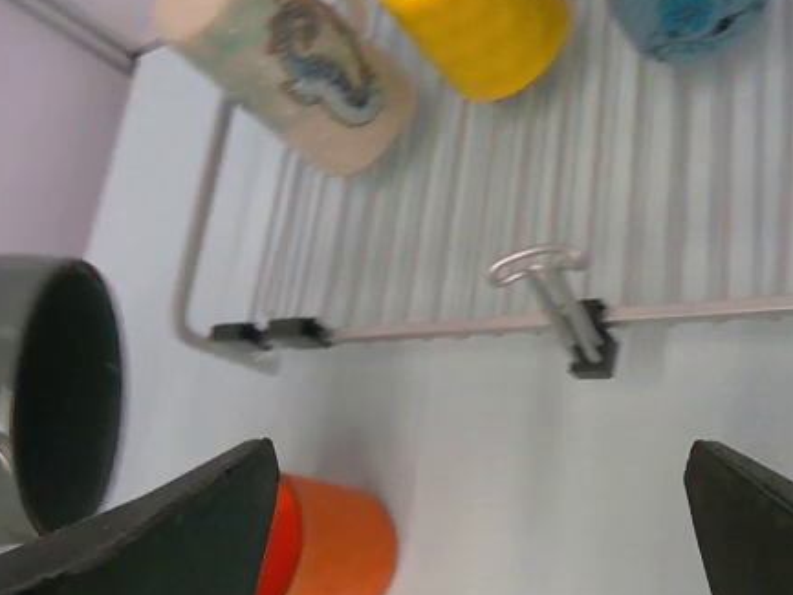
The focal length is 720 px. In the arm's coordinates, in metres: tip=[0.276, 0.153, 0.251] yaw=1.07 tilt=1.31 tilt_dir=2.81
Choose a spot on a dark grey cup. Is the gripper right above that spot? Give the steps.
Dark grey cup: pixel (8, 378)
Going straight down, the gripper lands at: (761, 557)
Offset right in the image ~ -0.112 m
Offset up in the image ~ 0.025 m
Image right, in the arm's axes = (cos(yaw), sin(yaw)) = (cos(1.07), sin(1.07)) = (0.480, 0.877)
Image up, in the arm's axes = (-sin(yaw), cos(yaw)) = (-0.877, 0.480)
Move = offset right * image right + offset up * image up = -0.112 * (0.480, 0.877) + 0.025 * (-0.877, 0.480) = (-0.076, -0.086) m
Goal = tip + move = (0.276, 0.153) + (-0.076, -0.086) = (0.200, 0.067) m
Distance to move = sqrt((-0.076)**2 + (-0.086)**2) = 0.115 m
Lined up (within 0.02 m)? 0.115 >= 0.02, so no
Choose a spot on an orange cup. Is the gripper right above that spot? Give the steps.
Orange cup: pixel (328, 561)
Going straight down, the gripper lands at: (761, 557)
Offset right in the image ~ -0.212 m
Offset up in the image ~ 0.007 m
Image right, in the arm's axes = (cos(yaw), sin(yaw)) = (cos(1.07), sin(1.07)) = (0.480, 0.877)
Image up, in the arm's axes = (-sin(yaw), cos(yaw)) = (-0.877, 0.480)
Move = offset right * image right + offset up * image up = -0.212 * (0.480, 0.877) + 0.007 * (-0.877, 0.480) = (-0.108, -0.183) m
Goal = tip + move = (0.276, 0.153) + (-0.108, -0.183) = (0.168, -0.030) m
Distance to move = sqrt((-0.108)**2 + (-0.183)**2) = 0.212 m
Lined up (within 0.02 m)? 0.212 >= 0.02, so no
